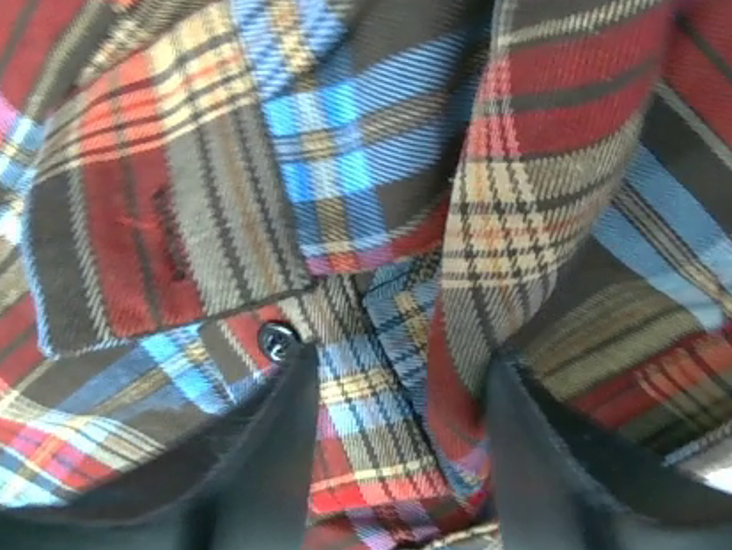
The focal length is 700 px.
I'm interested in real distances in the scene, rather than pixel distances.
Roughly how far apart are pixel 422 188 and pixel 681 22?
54mm

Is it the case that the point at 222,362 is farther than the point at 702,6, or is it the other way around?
the point at 222,362

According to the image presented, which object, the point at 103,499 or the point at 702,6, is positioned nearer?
the point at 103,499

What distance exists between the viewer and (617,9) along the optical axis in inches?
3.76

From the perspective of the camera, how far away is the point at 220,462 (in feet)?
0.285

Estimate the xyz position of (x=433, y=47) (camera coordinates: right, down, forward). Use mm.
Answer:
(12, -40, 120)

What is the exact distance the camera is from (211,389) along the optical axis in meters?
0.191

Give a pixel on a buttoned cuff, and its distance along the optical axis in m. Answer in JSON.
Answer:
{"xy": [350, 373], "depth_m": 0.160}

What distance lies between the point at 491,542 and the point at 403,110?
0.385 feet

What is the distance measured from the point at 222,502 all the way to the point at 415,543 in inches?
4.92

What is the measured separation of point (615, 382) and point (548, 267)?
0.212 ft

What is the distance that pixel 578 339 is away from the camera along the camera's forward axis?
16.1 cm

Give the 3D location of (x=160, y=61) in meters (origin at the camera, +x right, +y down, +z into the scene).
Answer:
(-0.042, -0.044, 0.145)

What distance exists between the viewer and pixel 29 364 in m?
0.200

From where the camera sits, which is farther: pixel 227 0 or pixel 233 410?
pixel 227 0

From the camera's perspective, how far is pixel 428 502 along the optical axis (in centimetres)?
17.5

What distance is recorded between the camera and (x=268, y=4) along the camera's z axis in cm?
13.2

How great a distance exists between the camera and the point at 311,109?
0.131 metres
